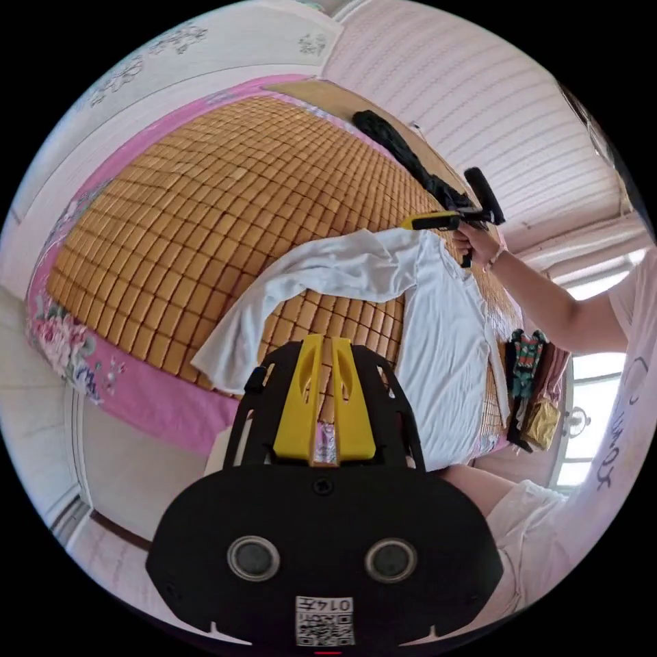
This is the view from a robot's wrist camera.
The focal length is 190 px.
which nearer the point at column 220, row 404 vs the point at column 459, row 314: The point at column 220, row 404
range to the point at column 376, row 184: 45.2 cm
closest to lens, the point at column 402, row 407 or the point at column 468, row 200: The point at column 402, row 407
depth to the point at column 371, row 456: 5.9 cm
